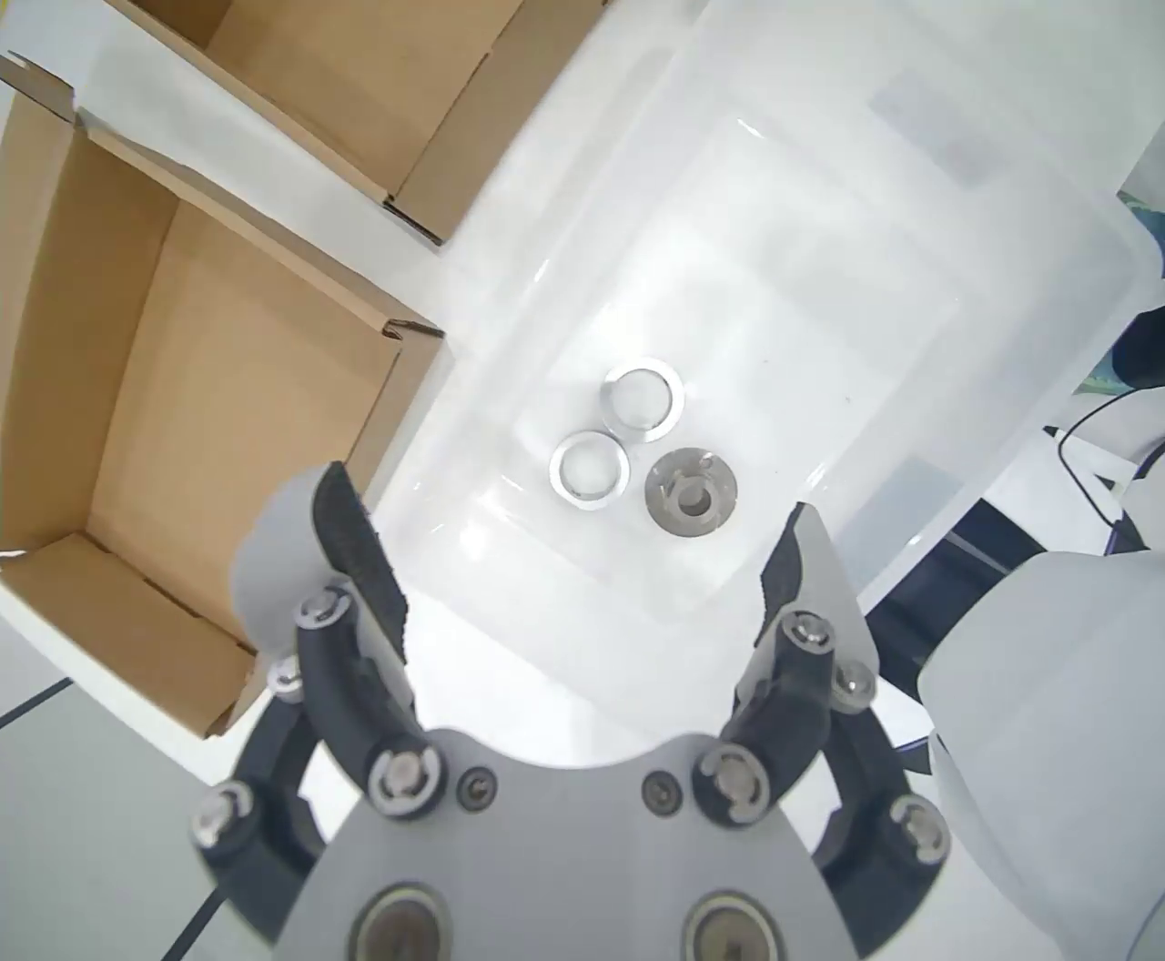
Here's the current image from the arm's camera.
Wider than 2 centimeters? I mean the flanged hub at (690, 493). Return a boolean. True
